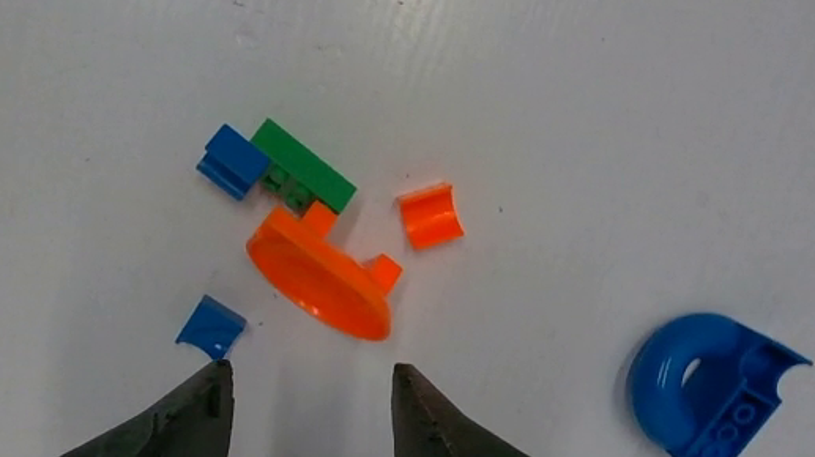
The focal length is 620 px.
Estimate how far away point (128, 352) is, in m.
0.20
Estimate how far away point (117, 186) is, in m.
0.18
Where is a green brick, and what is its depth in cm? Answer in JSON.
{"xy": [309, 180], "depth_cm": 17.0}
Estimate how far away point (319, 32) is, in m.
0.17
